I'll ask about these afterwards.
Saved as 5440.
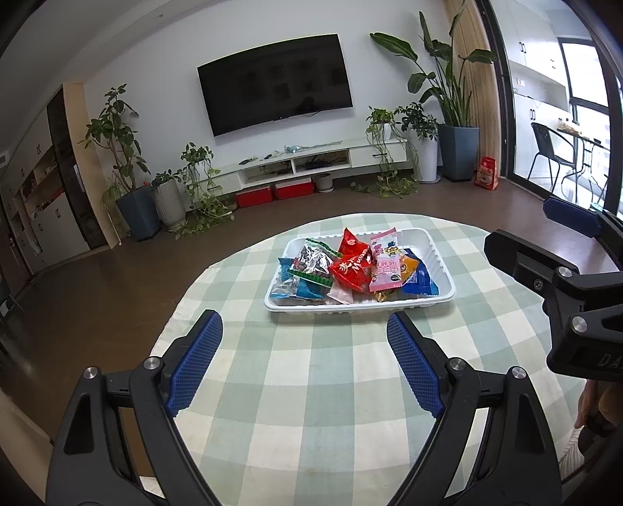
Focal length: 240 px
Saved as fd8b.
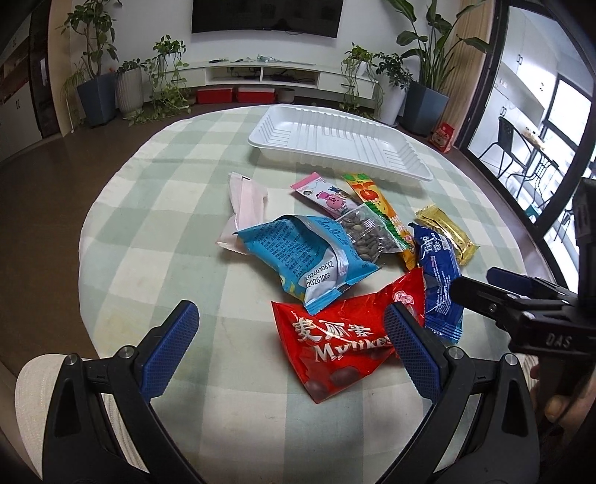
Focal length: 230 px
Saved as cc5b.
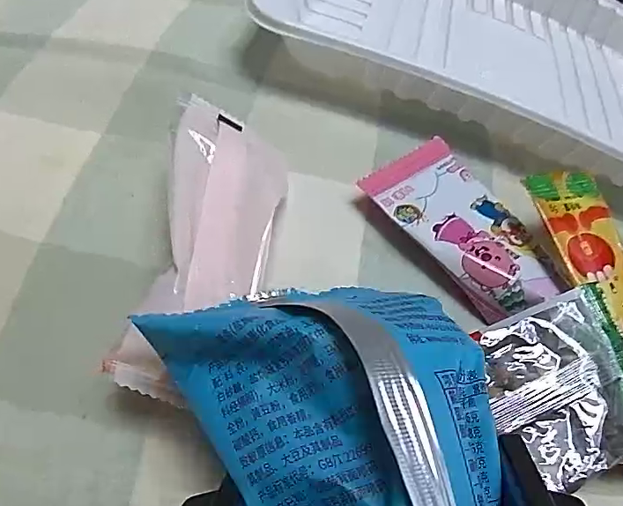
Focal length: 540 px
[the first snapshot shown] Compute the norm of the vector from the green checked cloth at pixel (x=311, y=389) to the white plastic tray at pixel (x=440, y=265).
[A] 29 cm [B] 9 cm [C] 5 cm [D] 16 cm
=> A
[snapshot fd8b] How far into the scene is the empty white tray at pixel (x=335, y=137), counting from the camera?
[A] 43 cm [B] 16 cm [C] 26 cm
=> A
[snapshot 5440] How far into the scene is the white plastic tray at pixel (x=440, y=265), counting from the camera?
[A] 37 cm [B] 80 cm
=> A
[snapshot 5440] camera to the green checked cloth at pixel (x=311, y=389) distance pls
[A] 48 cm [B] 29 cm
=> B
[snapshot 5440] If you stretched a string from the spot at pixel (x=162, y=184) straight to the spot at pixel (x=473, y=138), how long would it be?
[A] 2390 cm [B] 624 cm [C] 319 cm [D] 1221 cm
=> C
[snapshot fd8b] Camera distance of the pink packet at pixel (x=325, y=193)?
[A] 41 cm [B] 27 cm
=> B
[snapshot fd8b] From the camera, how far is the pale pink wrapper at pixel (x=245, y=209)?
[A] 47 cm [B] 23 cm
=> B
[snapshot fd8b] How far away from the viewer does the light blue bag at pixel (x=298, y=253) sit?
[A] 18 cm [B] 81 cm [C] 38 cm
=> A
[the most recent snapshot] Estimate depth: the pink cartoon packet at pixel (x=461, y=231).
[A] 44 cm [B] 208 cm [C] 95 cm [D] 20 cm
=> D
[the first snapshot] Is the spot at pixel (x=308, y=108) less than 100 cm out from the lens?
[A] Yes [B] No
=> B
